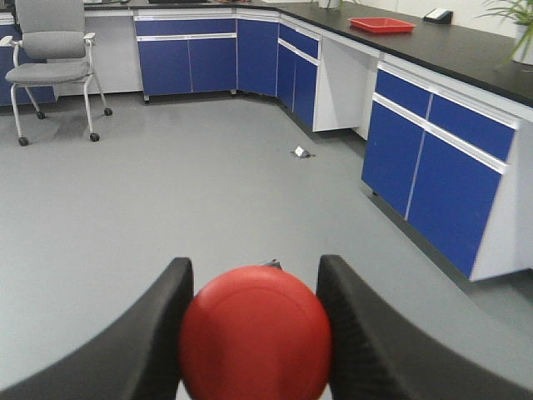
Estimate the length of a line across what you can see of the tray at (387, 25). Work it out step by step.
Actual span: about 34.3 cm
Edge pixels: (351, 25), (415, 25)
Span in pixels = 415 - 351 = 64 px
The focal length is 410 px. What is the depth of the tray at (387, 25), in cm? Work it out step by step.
Depth = focal length * actual span / span in pixels = 410 * 34.3 / 64 = 219.7 cm
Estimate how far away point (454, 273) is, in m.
1.624
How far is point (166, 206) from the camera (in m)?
2.058
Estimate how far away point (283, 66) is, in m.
3.164
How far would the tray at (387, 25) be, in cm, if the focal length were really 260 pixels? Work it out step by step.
Depth = focal length * actual span / span in pixels = 260 * 34.3 / 64 = 139.3 cm
